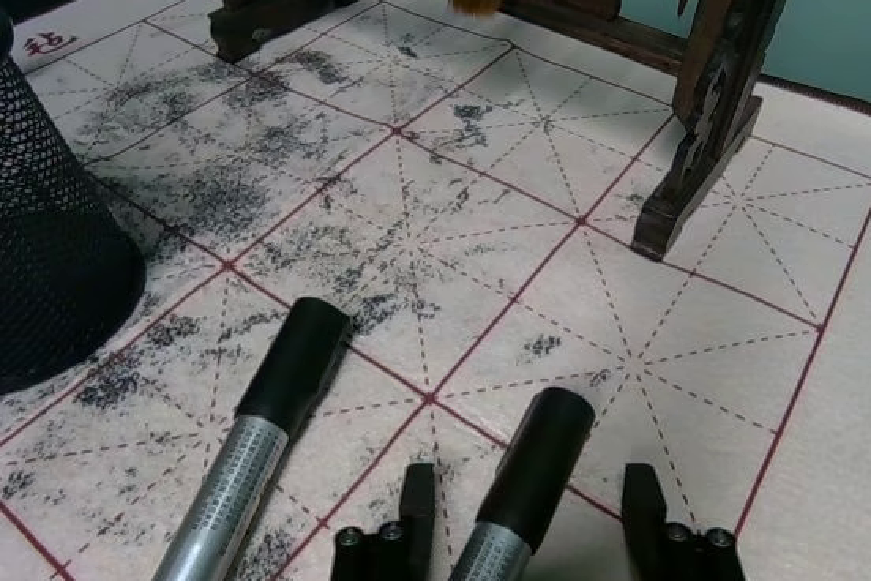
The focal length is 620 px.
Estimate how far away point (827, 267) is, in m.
0.24
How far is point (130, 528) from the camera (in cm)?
17.8
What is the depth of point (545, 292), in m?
0.23
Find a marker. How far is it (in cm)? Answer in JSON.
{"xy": [300, 365], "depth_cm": 19.5}
